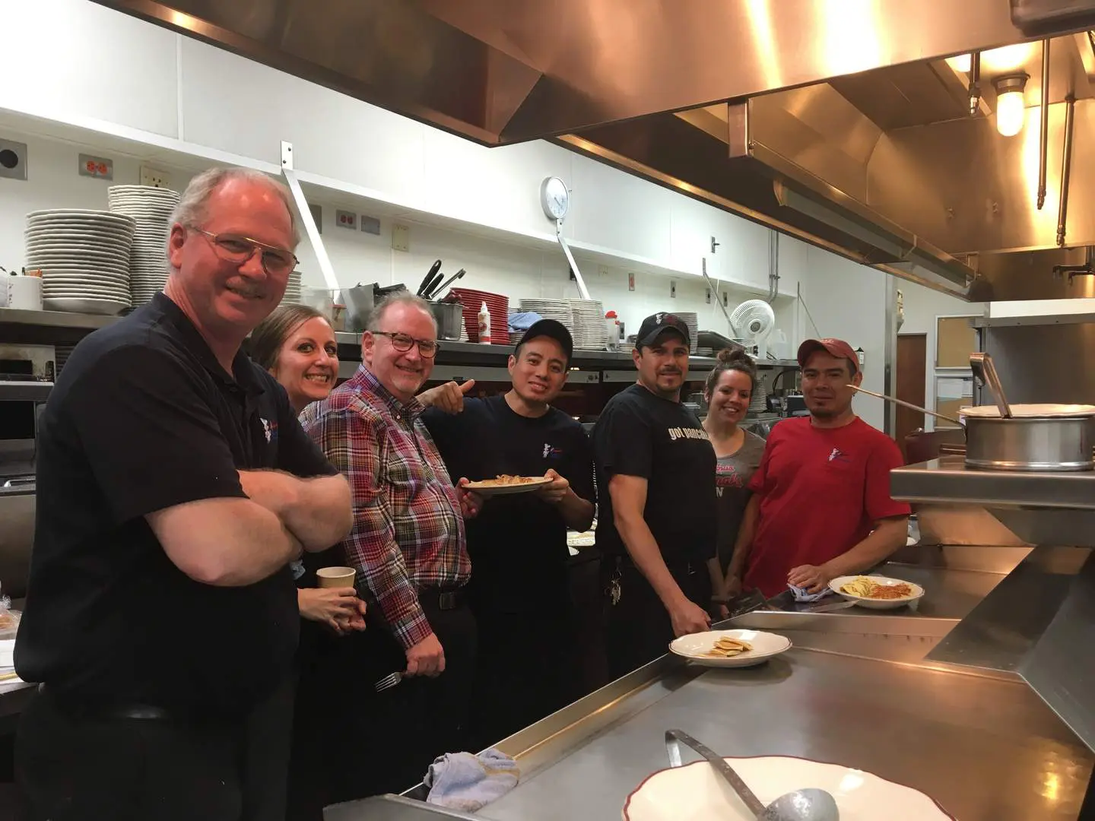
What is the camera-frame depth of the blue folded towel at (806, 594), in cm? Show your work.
Edge pixels: (788, 591), (830, 592)
Actual size across the view ≈ 11.0 cm
Apparent size = √((830 - 788)² + (592 - 591)²) = 42 px
Focal length ≈ 810 px
Depth = focal length · actual size / apparent size = 810 · 11.0 / 42 = 212.1 cm
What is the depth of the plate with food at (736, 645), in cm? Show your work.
Edge pixels: (669, 647), (790, 647)
Actual size across the view ≈ 24.3 cm
Apparent size = 790 - 669 = 121 px
Depth = focal length · actual size / apparent size = 810 · 24.3 / 121 = 162.7 cm
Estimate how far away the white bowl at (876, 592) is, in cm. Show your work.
Edge pixels: (832, 591), (924, 591)
Actual size across the view ≈ 22.3 cm
Apparent size = 924 - 832 = 92 px
Depth = focal length · actual size / apparent size = 810 · 22.3 / 92 = 196.3 cm
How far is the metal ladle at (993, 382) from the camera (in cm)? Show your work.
Edge pixels: (977, 352), (1002, 418)
Actual size across the view ≈ 10.4 cm
Apparent size = √((1002 - 977)² + (418 - 352)²) = 71 px
Depth = focal length · actual size / apparent size = 810 · 10.4 / 71 = 118.6 cm
